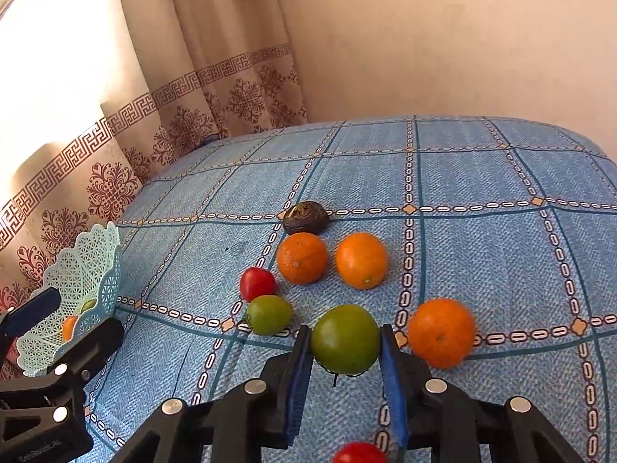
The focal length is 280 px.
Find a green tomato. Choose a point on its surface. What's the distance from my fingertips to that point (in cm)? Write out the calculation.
Where the fingertips would meet: at (347, 339), depth: about 12.9 cm
Green tomato: at (268, 313), depth: about 17.6 cm
Forward = object depth - fingertip depth = 17.6 - 12.9 = 4.7 cm
Right of the fingertips: about -5.1 cm
Down from the fingertips: about -0.3 cm
Straight-line distance = sqrt(forward^2 + right^2 + down^2) = sqrt(4.7^2 + (-5.1)^2 + (-0.3)^2) = 6.9 cm
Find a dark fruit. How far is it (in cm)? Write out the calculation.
Pixel: (306, 216)
Edges: (283, 217), (328, 217)
Apparent size = 328 - 283 = 45 px
True size: about 4.1 cm
Distance from the camera = focal length * true size / apparent size = 280 * 4.1 / 45 = 25.5 cm
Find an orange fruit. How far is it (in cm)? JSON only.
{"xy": [440, 332], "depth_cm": 13.6}
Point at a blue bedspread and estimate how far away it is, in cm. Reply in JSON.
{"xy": [514, 218], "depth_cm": 21.3}
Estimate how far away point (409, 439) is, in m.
0.06
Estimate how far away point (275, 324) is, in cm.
17.7
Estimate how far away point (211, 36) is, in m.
0.51
